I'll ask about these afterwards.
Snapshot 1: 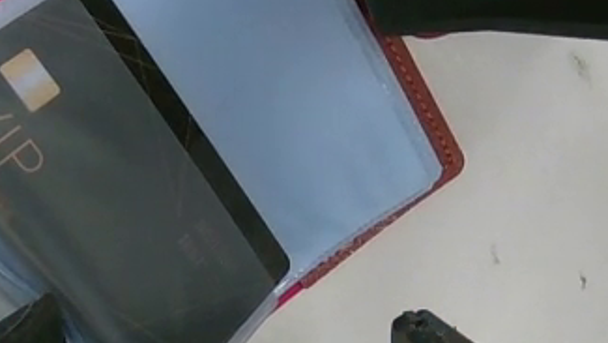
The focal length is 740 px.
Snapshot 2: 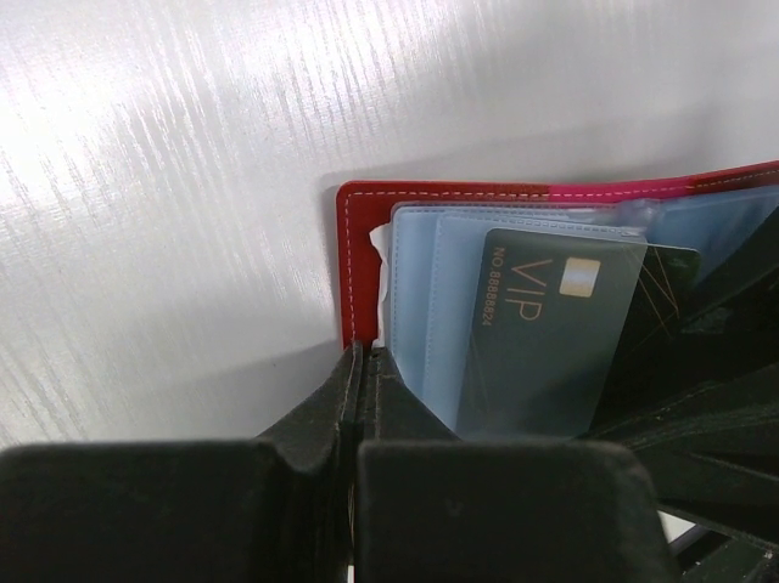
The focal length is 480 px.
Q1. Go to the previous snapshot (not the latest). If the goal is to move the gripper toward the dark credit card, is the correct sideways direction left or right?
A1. Left.

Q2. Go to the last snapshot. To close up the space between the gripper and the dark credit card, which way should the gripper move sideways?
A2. Right.

